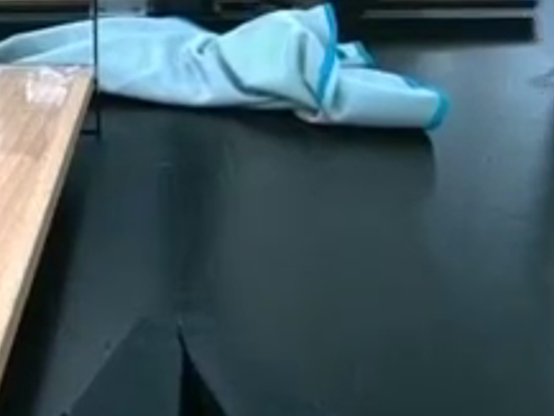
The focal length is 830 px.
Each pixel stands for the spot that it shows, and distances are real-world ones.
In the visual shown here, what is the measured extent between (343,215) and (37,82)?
0.209m

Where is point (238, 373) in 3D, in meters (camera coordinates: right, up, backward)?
(-0.004, -0.017, -0.085)

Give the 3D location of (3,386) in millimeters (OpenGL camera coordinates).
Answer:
(-111, -74, -324)

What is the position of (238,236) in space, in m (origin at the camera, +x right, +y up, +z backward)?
(-0.022, -0.015, -0.445)

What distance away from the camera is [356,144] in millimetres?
556

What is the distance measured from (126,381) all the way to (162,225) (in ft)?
1.221

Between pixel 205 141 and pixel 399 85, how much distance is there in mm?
136

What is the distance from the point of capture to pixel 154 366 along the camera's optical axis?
0.085m

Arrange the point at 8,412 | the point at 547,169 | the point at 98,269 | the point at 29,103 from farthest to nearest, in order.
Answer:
the point at 547,169 > the point at 29,103 > the point at 98,269 > the point at 8,412

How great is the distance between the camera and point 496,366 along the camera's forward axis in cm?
36.8

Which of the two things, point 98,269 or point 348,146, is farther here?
point 348,146

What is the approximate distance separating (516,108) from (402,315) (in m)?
0.283

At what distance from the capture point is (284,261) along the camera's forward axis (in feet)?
1.403

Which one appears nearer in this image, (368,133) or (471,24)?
(368,133)

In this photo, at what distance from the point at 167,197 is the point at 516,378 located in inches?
8.25

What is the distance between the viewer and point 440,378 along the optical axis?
357mm

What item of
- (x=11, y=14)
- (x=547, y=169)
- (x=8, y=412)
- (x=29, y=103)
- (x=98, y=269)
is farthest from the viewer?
(x=11, y=14)

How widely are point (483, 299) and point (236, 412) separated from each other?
35.1cm

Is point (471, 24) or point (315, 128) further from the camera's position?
point (471, 24)

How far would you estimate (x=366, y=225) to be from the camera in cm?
46.6

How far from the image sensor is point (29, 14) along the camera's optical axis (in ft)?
2.467

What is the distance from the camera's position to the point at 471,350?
1.231 ft

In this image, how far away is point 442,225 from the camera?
1.551 ft
